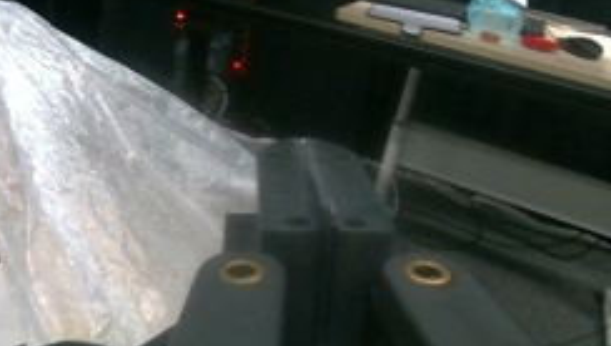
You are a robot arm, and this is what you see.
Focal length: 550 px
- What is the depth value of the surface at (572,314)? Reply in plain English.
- The surface at (572,314) appears at a camera distance of 1606 mm.
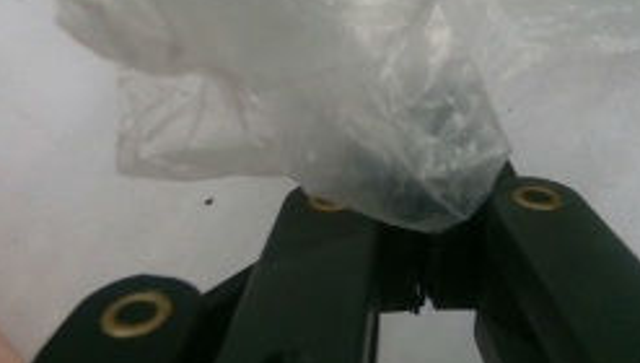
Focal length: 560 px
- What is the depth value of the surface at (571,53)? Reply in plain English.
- The surface at (571,53) appears at a camera distance of 146 mm.
